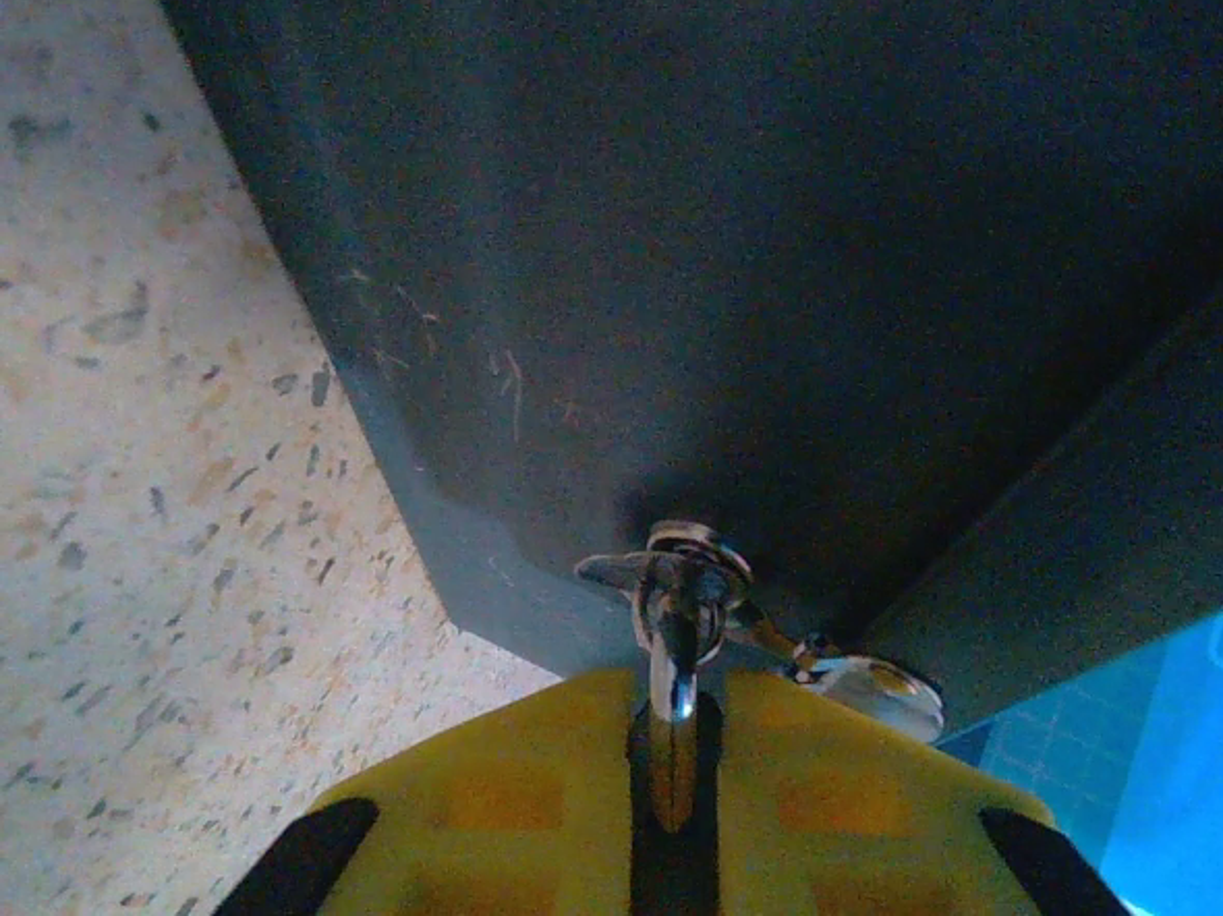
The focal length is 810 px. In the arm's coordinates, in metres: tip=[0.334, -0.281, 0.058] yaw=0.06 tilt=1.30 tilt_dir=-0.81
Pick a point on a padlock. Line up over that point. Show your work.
Padlock: pixel (879, 695)
Going straight down, the gripper lands at: (325, 550)
Offset right in the image ≈ 0.012 m
Offset up in the image ≈ 0.008 m (measured in the arm's xy plane; from this camera angle, the point appears below the landing spot)
Image right, in the arm's axes = (cos(yaw), sin(yaw)) = (cos(0.06), sin(0.06)) = (0.998, 0.060)
Image up, in the arm's axes = (-sin(yaw), cos(yaw)) = (-0.060, 0.998)
Move = offset right × image right + offset up × image up = 0.012 × (0.998, 0.060) + 0.008 × (-0.060, 0.998) = (0.011, 0.009) m
New position = tip + move = (0.334, -0.281) + (0.011, 0.009) = (0.345, -0.272) m
Distance to move = √(0.011² + 0.009²) = 0.014 m
Lined up to begin with (within 0.02 m)? 0.014 < 0.02, so yes
